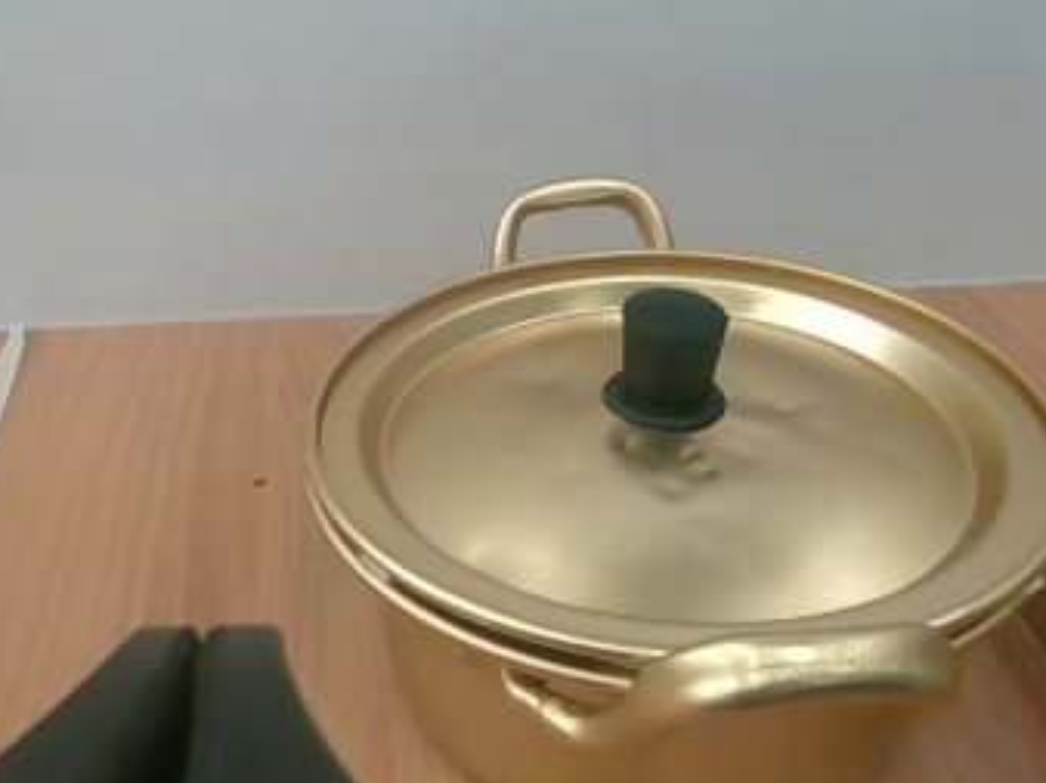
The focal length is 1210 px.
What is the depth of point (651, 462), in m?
0.266
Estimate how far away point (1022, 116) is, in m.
0.450
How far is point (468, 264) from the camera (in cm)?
48.5
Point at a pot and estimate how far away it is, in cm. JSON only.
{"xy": [682, 515], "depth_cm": 25.3}
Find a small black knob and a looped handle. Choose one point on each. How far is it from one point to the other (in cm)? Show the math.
Small black knob: at (676, 329), depth ≈ 26.6 cm
Looped handle: at (586, 190), depth ≈ 36.1 cm
Gap across the image ≈ 4.9 cm
Depth gap = 36.1 - 26.6 = 9.5 cm
Distance = √(gap across the image² + depth gap²) = √(4.9² + 9.5²) = 10.7 cm
